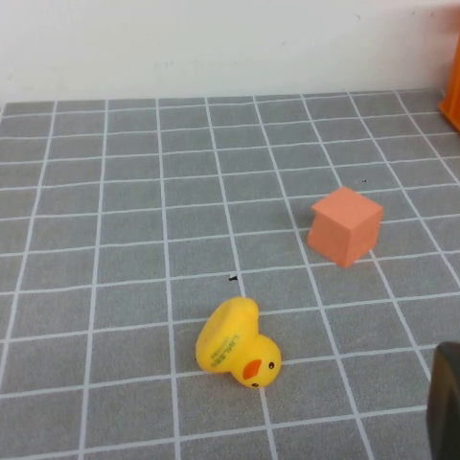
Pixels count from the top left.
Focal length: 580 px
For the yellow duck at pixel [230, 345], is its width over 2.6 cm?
Yep

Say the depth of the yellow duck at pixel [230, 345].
~32 cm

